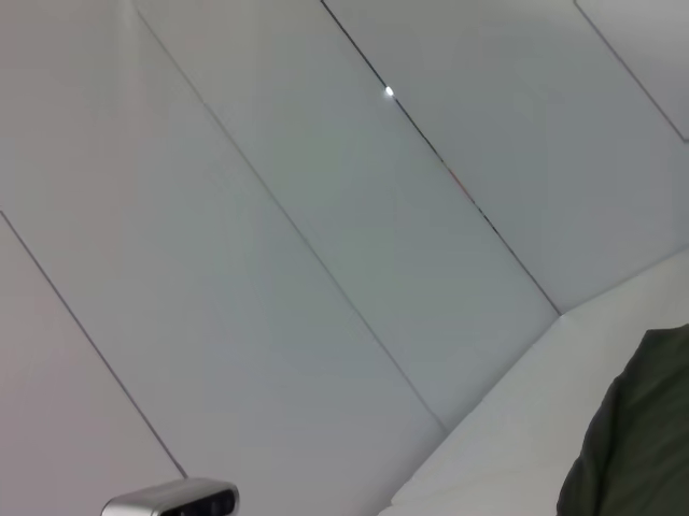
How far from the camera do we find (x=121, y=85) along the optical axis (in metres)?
1.082

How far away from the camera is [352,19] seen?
1340 millimetres

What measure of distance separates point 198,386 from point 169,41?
622 mm

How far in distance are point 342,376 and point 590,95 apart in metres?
0.610

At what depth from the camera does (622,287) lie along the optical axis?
3.729 ft

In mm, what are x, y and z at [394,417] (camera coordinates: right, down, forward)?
(70, 251, 1045)

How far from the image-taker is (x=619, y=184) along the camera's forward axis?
1.104 metres

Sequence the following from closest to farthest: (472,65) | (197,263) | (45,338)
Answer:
(45,338), (197,263), (472,65)

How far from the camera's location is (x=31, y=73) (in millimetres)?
1016

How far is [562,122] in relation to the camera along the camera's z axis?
1125 millimetres

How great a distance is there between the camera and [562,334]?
1137 mm

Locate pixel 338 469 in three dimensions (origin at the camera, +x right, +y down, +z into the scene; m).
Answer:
(-0.018, 0.307, 0.962)

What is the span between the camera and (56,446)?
81.2cm

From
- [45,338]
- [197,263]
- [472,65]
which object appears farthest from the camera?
[472,65]

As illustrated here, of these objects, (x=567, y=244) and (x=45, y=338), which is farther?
(x=567, y=244)

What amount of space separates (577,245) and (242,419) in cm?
68.2

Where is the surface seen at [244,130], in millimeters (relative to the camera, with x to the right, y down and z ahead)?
(-188, -232, 1162)

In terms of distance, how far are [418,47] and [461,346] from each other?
0.578 m

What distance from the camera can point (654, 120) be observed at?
40.35 inches

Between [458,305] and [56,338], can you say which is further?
[458,305]

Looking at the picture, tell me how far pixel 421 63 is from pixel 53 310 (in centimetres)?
80.1

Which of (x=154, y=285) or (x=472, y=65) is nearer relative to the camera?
(x=154, y=285)

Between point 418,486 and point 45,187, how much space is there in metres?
0.686
